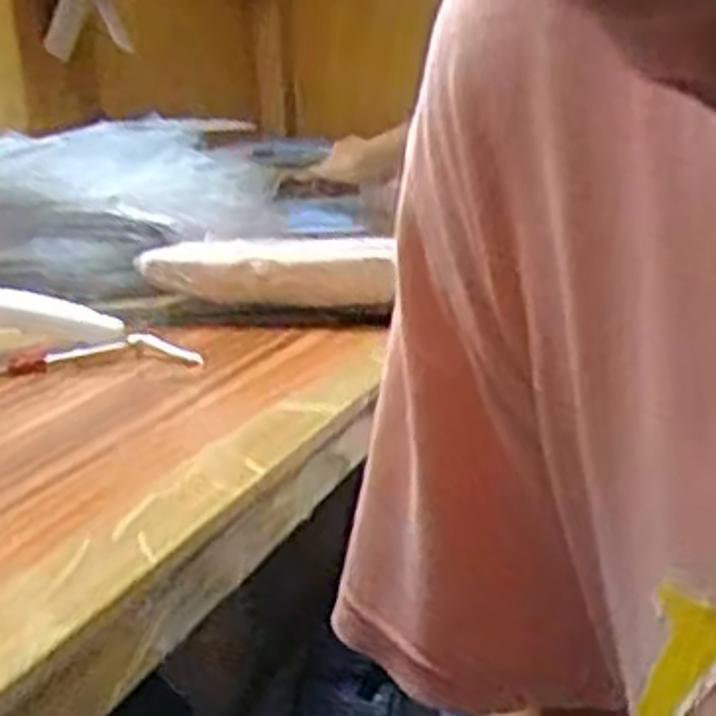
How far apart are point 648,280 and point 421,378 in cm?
10.1

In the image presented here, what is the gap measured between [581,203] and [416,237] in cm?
7.3

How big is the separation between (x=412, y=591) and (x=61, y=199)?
60.7 centimetres

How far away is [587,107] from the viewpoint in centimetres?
26.0

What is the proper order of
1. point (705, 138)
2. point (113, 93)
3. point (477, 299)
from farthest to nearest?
point (113, 93)
point (477, 299)
point (705, 138)

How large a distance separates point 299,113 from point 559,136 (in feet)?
7.146

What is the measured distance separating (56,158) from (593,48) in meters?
0.713

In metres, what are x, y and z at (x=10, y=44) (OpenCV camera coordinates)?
(-0.443, -0.393, 1.576)

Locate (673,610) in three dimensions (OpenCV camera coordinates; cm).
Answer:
(7.2, 5.7, 26.2)

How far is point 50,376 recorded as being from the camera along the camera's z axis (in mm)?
646

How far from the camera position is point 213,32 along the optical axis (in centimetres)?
189.9

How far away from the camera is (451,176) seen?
0.299 metres

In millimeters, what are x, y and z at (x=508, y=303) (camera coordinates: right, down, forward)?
(37, -13, 295)

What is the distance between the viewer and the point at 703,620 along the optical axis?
9.98 inches

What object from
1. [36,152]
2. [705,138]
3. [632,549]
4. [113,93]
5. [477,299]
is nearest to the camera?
[705,138]

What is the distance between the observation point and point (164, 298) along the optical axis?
2.687 ft

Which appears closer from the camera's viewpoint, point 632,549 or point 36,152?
point 632,549

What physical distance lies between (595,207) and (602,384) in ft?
0.127

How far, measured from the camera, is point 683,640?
10.23 inches

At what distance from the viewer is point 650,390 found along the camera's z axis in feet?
0.855

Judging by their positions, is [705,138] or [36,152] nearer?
[705,138]

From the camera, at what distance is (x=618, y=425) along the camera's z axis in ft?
0.885

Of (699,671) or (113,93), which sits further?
(113,93)
